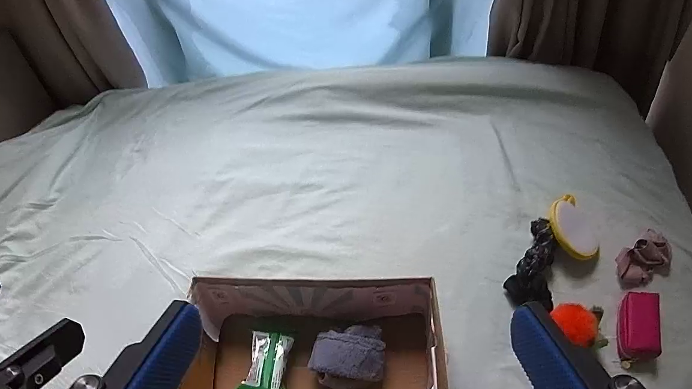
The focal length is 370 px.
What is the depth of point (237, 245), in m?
0.597
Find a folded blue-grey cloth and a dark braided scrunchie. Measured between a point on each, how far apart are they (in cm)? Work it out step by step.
Folded blue-grey cloth: at (349, 356), depth ~ 39.8 cm
Dark braided scrunchie: at (526, 271), depth ~ 47.7 cm
Difference across the image ~ 26.2 cm
Depth difference = 47.7 - 39.8 = 7.9 cm
Straight-line distance = sqrt(difference across the image**2 + depth difference**2) = sqrt(26.2**2 + 7.9**2) = 27.4 cm
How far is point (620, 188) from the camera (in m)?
0.569
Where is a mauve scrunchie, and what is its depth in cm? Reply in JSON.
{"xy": [643, 256], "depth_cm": 45.2}
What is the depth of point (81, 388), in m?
0.063
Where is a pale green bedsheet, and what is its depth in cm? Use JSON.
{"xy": [292, 182], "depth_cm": 67.2}
